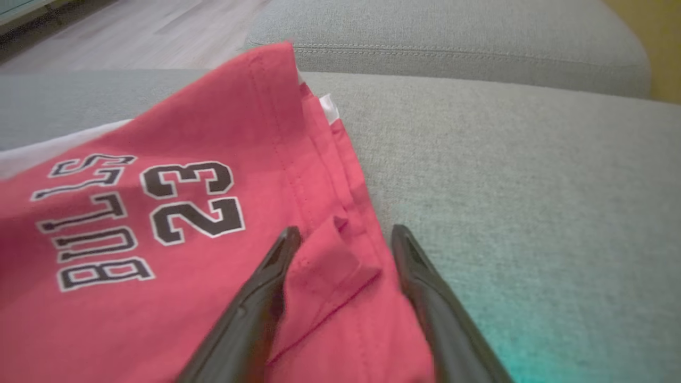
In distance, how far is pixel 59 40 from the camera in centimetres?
141.2

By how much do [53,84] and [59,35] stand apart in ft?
7.06

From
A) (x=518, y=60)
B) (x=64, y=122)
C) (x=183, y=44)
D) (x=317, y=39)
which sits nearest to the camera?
(x=64, y=122)

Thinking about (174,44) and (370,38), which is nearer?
(370,38)

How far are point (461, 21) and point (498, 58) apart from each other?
61 millimetres

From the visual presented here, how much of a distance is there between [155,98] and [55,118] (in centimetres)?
6.9

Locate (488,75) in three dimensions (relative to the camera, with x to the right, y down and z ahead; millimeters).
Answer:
(170, -159, 297)

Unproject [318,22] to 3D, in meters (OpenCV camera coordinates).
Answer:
(-0.028, -0.239, 0.325)

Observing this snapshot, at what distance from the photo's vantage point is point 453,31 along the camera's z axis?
0.961 ft

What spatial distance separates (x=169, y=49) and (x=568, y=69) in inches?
56.85

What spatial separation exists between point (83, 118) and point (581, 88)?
462 millimetres

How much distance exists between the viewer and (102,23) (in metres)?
1.48

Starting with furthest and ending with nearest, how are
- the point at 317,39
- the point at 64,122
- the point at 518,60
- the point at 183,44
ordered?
1. the point at 183,44
2. the point at 317,39
3. the point at 518,60
4. the point at 64,122

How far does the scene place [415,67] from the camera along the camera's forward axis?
309 millimetres

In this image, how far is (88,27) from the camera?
4.847ft

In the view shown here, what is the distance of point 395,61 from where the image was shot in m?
0.31

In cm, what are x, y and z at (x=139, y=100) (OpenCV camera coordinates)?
(-13.5, -7.5, 17.0)

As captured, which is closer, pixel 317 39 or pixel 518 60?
pixel 518 60

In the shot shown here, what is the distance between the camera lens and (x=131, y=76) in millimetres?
205

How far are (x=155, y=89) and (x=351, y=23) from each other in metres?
0.24

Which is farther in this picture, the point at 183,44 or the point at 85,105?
the point at 183,44

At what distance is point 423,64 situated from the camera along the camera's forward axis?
12.04 inches

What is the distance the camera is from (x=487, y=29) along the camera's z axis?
28.6cm
